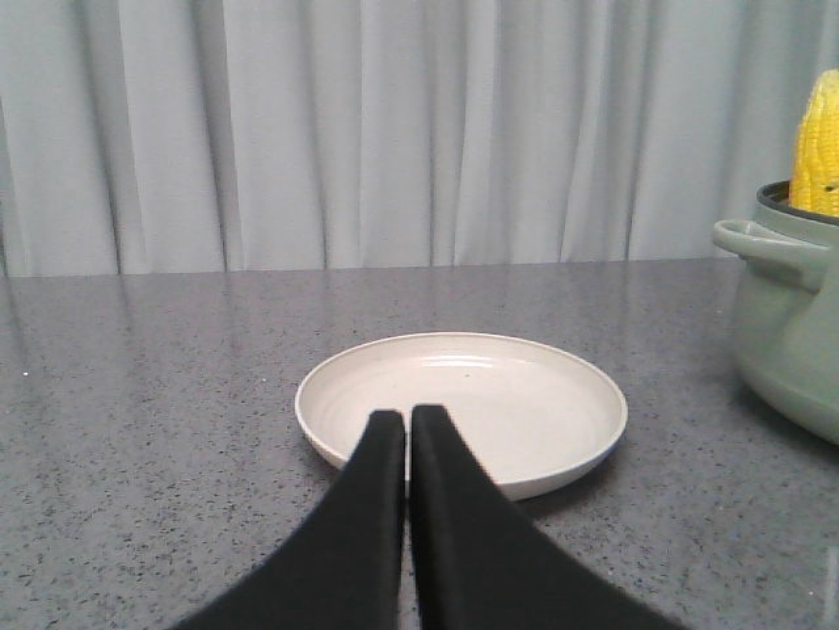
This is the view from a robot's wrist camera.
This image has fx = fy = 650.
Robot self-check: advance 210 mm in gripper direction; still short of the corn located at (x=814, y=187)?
yes

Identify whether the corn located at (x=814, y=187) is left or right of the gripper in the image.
right

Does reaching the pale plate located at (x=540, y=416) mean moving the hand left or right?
right

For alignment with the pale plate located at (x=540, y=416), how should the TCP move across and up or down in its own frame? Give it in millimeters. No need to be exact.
right: 90 mm; down: 154 mm

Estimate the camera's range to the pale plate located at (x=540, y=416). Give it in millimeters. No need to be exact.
412 mm

